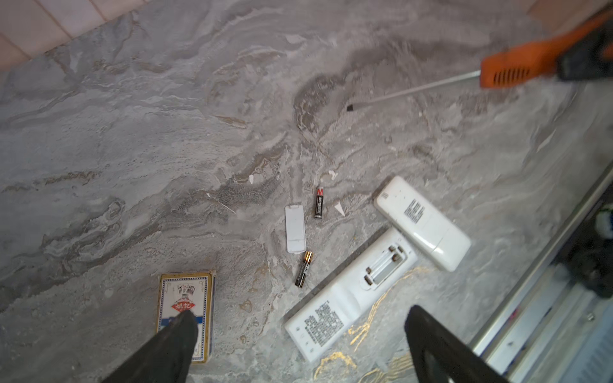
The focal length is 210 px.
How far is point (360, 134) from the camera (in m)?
0.335
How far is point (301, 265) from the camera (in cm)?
28.1
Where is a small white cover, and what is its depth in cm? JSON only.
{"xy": [294, 228], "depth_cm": 29.0}
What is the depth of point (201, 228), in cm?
28.7
